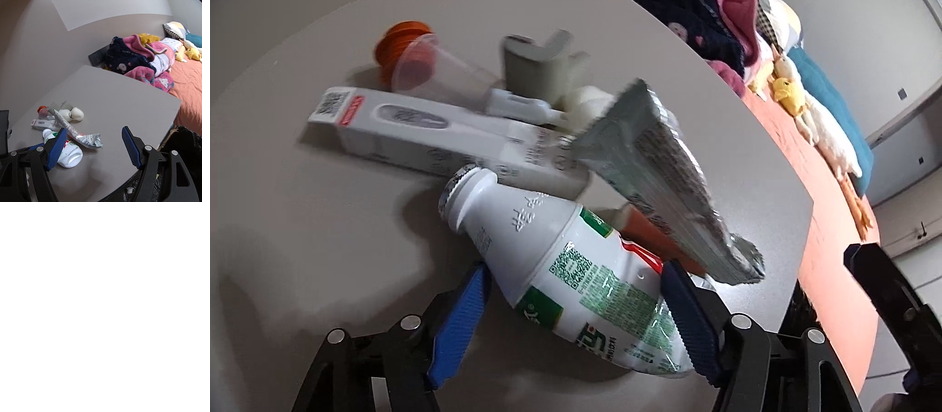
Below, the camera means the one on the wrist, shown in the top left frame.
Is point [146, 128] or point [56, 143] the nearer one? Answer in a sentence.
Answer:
Point [56, 143] is nearer.
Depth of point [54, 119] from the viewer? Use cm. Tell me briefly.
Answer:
About 25.4 centimetres from the camera.
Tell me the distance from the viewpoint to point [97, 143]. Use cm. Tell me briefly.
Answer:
Estimated at 16.7 centimetres.
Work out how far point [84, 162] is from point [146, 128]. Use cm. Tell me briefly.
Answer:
Best guess: 15.2 centimetres.
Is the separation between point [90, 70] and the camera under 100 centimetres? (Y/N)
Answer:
Y
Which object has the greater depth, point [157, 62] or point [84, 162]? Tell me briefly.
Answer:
Looks like point [157, 62].
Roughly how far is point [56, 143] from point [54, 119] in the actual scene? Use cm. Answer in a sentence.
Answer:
I'd say 19.4 centimetres.
